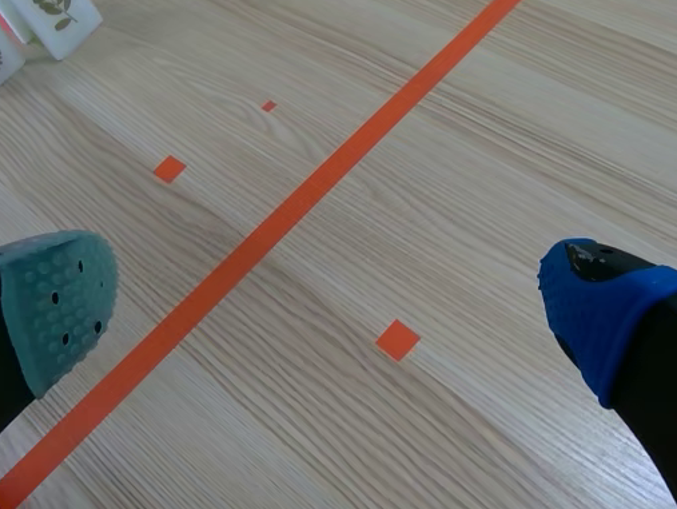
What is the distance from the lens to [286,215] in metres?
0.368

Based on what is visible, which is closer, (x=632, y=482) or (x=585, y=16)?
(x=632, y=482)

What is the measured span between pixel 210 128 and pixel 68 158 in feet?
0.375

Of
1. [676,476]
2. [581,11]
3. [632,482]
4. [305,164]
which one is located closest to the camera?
[676,476]

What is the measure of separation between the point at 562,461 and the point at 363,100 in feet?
0.942

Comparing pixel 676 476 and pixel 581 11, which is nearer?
pixel 676 476

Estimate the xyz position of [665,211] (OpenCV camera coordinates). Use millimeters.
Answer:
(215, -28, 326)

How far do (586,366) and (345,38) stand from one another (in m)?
0.409

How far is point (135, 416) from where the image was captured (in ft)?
1.043

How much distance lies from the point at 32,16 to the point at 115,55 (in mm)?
68

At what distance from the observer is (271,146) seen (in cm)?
40.0

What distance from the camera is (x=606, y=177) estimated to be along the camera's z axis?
345 millimetres

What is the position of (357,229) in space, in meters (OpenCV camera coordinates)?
(0.013, -0.017, 0.355)

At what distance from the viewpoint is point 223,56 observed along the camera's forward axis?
0.456 meters

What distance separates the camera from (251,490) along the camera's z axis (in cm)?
28.9

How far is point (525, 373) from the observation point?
29.4 cm

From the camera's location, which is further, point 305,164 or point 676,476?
point 305,164

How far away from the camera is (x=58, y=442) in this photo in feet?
1.043

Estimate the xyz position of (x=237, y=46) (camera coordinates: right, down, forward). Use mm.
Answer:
(-89, -183, 460)

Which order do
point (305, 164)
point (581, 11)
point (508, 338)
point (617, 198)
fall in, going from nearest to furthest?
1. point (508, 338)
2. point (617, 198)
3. point (305, 164)
4. point (581, 11)

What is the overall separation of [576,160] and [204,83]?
30.3cm

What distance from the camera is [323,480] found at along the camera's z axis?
0.285m

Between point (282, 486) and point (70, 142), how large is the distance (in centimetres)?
32.1
